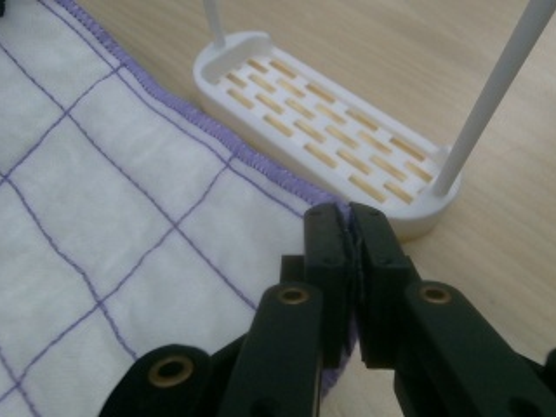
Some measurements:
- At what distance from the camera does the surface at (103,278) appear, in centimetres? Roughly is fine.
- Approximately 17 cm.
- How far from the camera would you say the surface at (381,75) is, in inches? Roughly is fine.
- Its depth is about 10 in.
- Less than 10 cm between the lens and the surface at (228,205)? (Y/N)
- N
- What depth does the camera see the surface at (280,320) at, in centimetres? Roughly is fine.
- Looks like 6 cm.
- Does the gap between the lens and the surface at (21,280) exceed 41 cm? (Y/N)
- N
